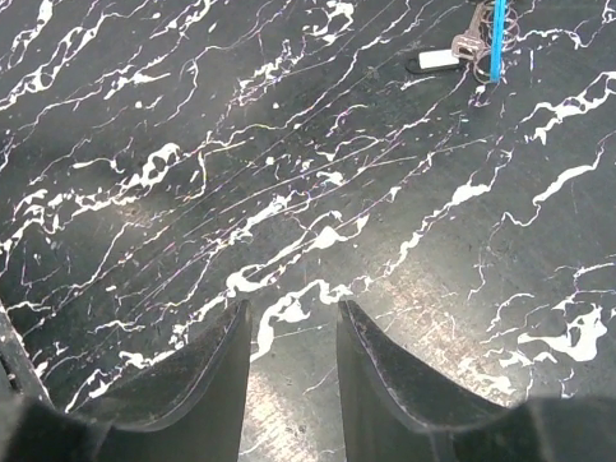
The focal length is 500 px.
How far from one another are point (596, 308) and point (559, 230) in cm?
5.8

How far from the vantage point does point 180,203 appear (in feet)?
1.353

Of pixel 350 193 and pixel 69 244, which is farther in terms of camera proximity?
pixel 69 244

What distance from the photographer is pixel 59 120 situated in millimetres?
455

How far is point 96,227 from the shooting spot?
42.1 cm

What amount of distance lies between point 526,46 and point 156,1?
0.329m

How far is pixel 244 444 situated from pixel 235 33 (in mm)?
341

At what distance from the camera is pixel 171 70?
1.465 feet

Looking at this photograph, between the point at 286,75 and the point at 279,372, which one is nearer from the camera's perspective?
the point at 279,372

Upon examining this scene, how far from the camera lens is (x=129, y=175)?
1.402 ft

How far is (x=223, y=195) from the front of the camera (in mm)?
407

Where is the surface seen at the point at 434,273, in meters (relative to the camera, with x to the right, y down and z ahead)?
(0.091, 0.031, 0.363)

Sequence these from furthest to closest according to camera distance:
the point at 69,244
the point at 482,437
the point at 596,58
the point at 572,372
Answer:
the point at 69,244 > the point at 596,58 > the point at 572,372 > the point at 482,437

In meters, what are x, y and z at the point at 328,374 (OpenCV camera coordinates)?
(0.015, 0.103, 0.358)

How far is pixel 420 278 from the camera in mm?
364

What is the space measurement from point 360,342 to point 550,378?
281mm

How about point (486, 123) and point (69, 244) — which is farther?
point (69, 244)

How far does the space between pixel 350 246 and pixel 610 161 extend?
19.6cm

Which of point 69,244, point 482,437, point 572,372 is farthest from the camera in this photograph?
point 69,244

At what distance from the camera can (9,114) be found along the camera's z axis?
468mm

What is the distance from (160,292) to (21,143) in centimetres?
20.6

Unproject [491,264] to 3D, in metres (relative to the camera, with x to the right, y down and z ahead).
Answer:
(0.131, 0.024, 0.358)

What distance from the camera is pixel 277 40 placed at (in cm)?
43.5
